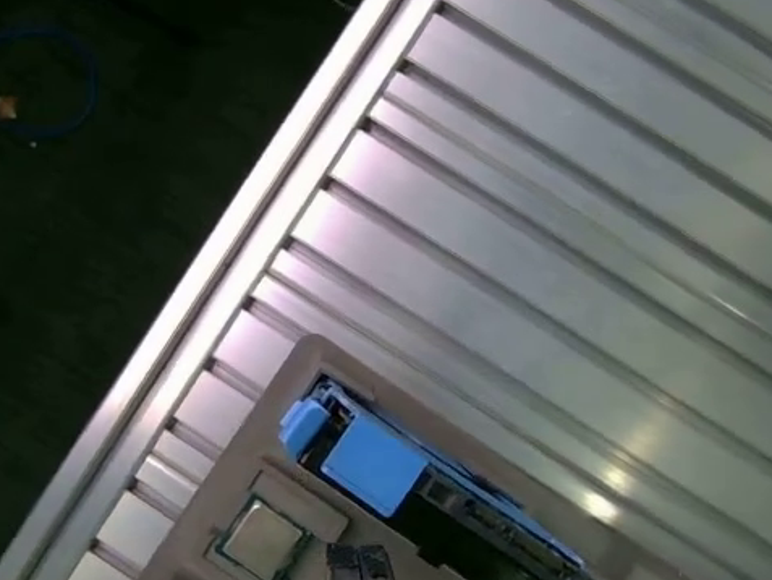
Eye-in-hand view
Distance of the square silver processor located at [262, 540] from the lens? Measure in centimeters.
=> 33.1 centimeters
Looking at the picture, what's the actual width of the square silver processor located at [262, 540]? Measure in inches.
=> 1.4 inches
